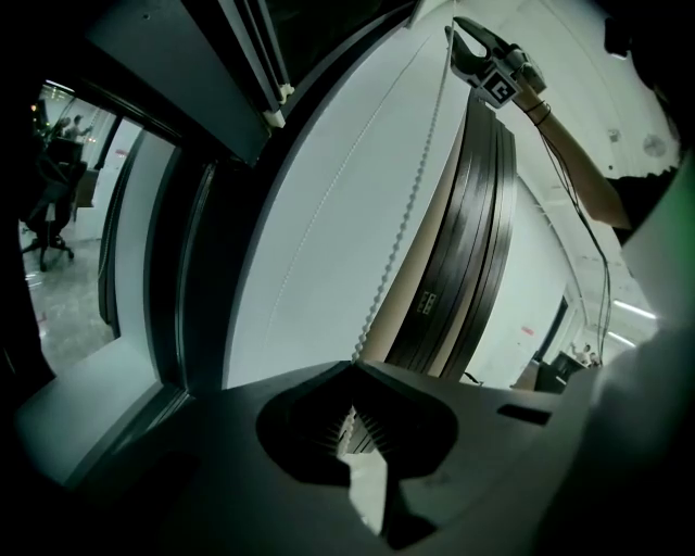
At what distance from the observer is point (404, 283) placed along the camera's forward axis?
0.358m

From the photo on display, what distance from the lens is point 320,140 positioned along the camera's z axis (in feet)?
0.732

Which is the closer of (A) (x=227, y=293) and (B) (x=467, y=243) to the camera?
(A) (x=227, y=293)

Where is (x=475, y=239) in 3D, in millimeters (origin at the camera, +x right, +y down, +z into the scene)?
(433, -137, 469)

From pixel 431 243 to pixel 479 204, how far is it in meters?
0.327

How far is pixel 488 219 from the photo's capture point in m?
0.461

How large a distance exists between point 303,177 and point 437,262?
33.1 centimetres

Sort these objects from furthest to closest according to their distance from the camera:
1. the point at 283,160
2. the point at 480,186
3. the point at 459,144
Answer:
the point at 480,186, the point at 459,144, the point at 283,160

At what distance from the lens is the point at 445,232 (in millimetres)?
343

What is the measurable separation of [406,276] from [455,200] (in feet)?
0.739

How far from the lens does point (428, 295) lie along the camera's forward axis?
1.221 ft

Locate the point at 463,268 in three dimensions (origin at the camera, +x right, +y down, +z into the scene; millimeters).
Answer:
(387, -36, 486)

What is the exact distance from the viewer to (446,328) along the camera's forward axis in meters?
0.541

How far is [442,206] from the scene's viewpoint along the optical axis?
32.8cm

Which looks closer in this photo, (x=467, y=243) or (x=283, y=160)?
(x=283, y=160)

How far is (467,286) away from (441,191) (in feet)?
1.188

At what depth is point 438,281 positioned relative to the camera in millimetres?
367
